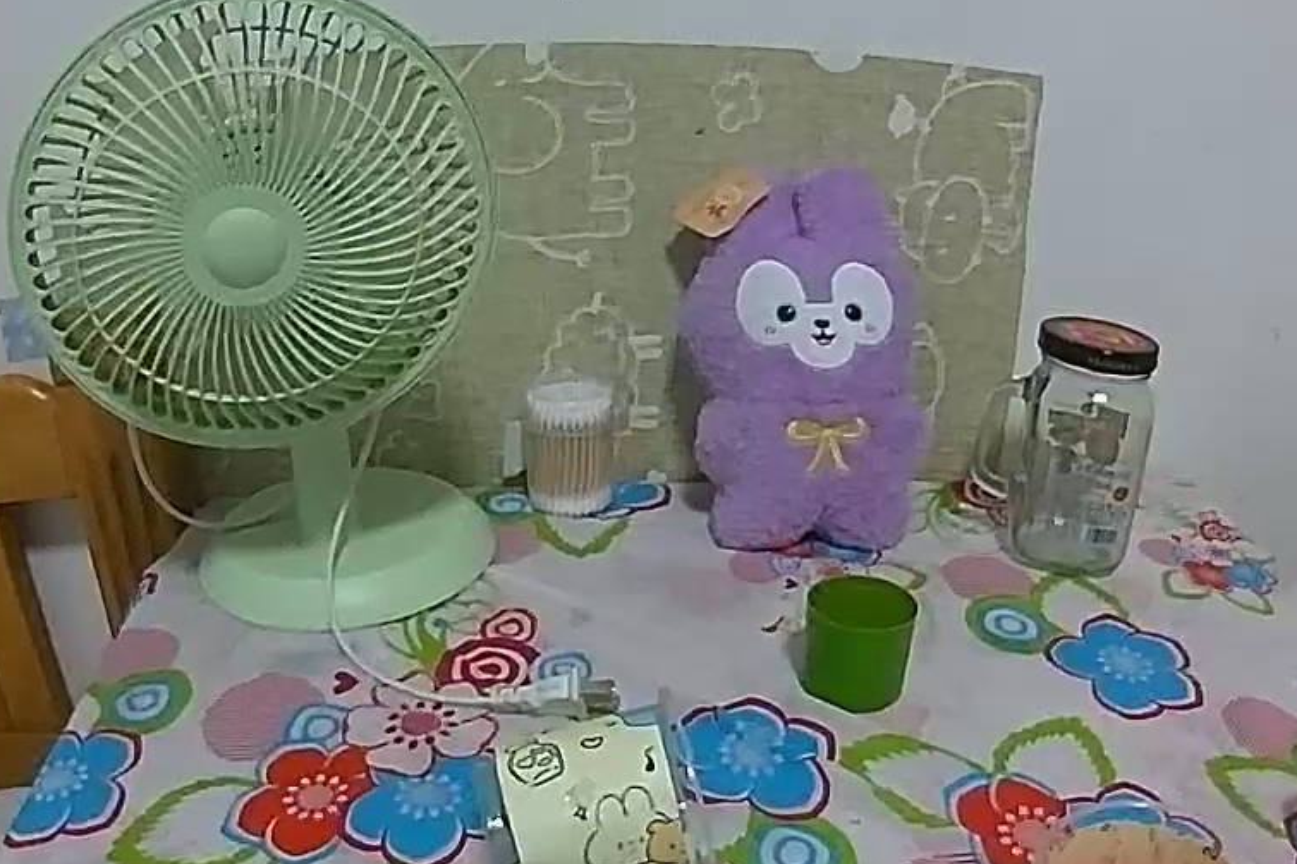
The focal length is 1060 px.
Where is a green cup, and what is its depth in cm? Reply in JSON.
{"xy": [854, 620], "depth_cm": 49.5}
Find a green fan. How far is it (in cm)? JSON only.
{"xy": [253, 194], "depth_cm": 39.6}
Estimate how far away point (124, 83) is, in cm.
37.4
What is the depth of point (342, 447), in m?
0.57
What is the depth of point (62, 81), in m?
0.36
